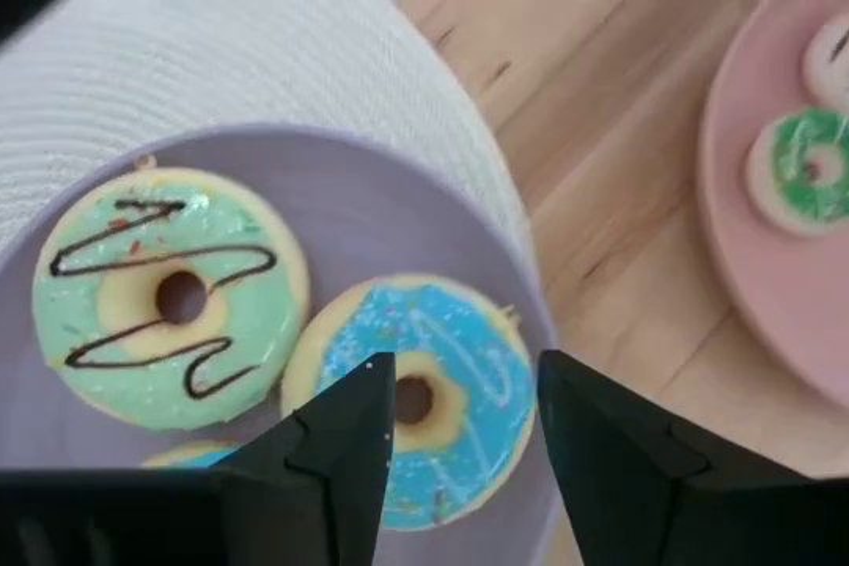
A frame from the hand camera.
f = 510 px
[request] If the left half of the photo were blacked out, could you still see the dark squiggle seen at (167, 206)?
[A] yes
[B] no
[reply] [B]
[request] After a top-bottom mirror of this image, would the part of the pink plate seen at (827, 291) sit in the right or left half?
[A] left
[B] right
[reply] [B]
